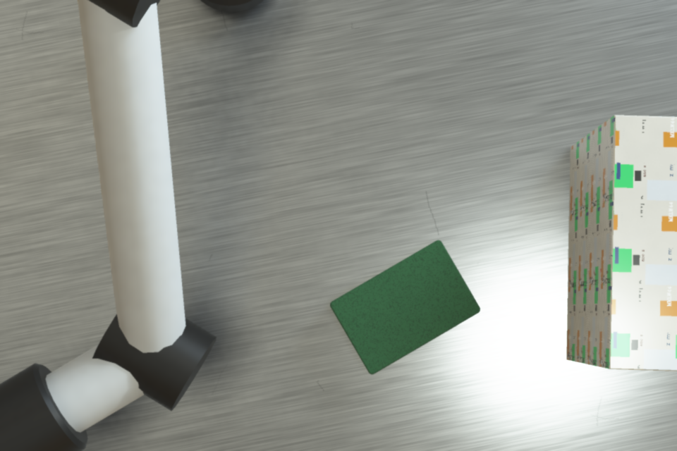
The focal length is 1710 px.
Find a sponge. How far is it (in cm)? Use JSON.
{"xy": [405, 307], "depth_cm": 126.3}
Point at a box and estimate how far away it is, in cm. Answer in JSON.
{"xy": [623, 246], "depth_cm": 109.1}
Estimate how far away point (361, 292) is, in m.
1.26
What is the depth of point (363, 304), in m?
1.26
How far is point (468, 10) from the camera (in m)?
1.31
